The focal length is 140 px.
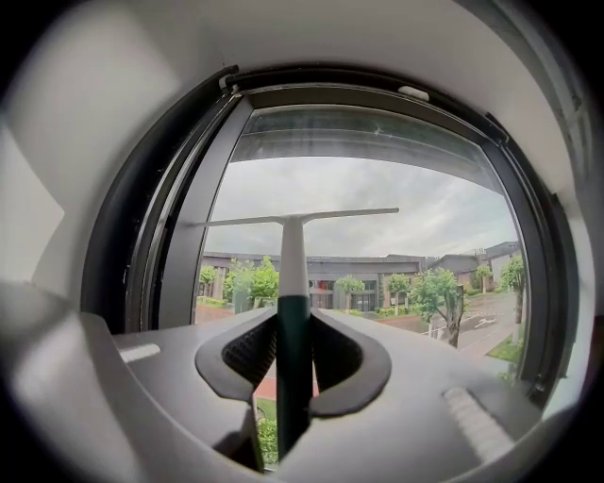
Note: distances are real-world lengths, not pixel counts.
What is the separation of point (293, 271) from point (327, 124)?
33.6cm

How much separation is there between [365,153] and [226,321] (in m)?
0.34

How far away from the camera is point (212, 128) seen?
17.5cm

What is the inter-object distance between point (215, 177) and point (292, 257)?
187mm

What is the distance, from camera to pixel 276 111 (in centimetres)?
28.4

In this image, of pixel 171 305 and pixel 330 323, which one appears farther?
pixel 171 305

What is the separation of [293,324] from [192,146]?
0.23 metres

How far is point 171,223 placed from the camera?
12.8cm

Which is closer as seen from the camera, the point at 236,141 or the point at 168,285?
the point at 168,285

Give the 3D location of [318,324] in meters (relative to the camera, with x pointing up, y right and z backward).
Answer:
(-0.056, 0.013, -0.083)

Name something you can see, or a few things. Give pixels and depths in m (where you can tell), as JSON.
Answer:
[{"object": "window glass", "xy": [396, 236]}, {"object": "squeegee", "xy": [292, 247], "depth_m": 0.120}]

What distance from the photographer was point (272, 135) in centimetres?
27.1

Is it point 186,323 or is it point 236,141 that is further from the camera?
point 236,141

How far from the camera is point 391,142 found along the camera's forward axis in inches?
9.97

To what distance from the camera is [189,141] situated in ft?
0.46

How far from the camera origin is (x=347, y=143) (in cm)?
25.9

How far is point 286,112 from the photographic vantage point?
0.926 feet

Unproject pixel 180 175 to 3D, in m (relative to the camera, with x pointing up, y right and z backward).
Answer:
(0.076, -0.143, -0.136)
